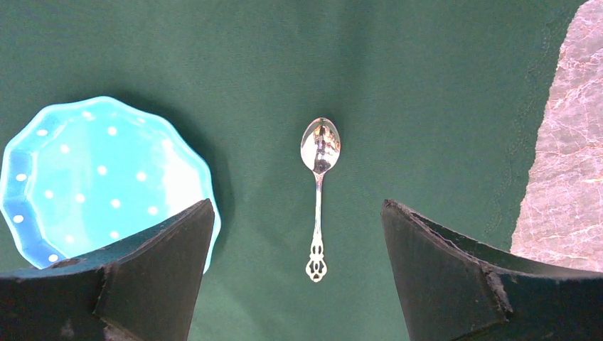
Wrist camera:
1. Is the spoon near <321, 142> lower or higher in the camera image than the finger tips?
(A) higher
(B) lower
A
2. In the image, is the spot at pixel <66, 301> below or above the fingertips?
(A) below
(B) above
A
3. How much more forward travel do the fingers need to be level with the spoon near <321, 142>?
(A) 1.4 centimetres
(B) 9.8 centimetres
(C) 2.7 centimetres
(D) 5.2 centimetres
B
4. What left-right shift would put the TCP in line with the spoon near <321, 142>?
Right by 1.9 centimetres.
